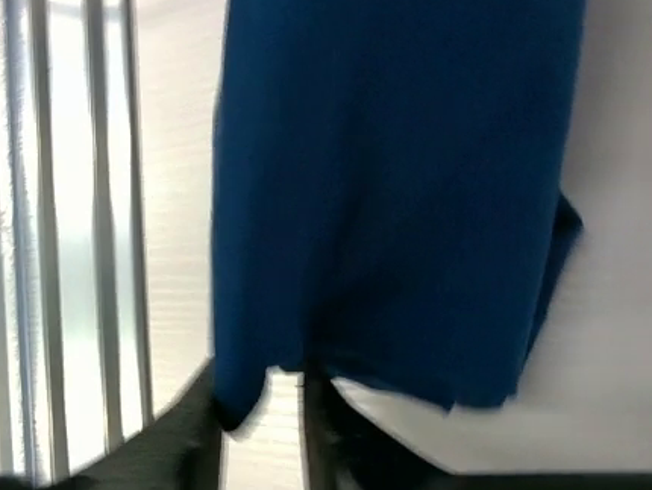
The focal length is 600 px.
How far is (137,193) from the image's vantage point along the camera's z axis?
8.93 inches

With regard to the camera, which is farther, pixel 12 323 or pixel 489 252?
pixel 12 323

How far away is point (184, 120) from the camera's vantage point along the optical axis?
8.72 inches

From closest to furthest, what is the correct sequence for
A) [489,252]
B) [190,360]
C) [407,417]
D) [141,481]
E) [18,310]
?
[141,481]
[489,252]
[407,417]
[190,360]
[18,310]

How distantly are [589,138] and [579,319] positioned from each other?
51mm

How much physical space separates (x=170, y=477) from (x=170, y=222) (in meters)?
0.155

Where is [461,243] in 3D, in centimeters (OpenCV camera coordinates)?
(3.5, 0.0, 15.9)

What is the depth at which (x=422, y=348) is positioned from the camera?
162 millimetres

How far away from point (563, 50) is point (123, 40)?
160mm

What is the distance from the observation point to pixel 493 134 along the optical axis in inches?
6.13

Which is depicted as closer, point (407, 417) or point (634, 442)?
point (634, 442)

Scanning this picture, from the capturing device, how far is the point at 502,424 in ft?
0.585

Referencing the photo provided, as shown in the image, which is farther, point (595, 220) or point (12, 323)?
point (12, 323)

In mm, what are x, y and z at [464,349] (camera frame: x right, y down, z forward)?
(38, 29, 164)

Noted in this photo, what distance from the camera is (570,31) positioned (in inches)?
6.25

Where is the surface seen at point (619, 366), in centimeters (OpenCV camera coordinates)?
(8.1, 3.4, 16.9)

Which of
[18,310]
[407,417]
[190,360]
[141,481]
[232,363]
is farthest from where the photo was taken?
[18,310]

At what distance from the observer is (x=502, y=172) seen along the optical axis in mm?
157

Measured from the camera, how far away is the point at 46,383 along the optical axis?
236 mm

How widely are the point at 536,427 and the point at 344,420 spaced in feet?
0.311

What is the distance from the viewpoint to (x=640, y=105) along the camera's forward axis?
17.2cm

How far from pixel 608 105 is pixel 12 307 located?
0.764ft

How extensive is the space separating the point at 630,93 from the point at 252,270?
0.408ft
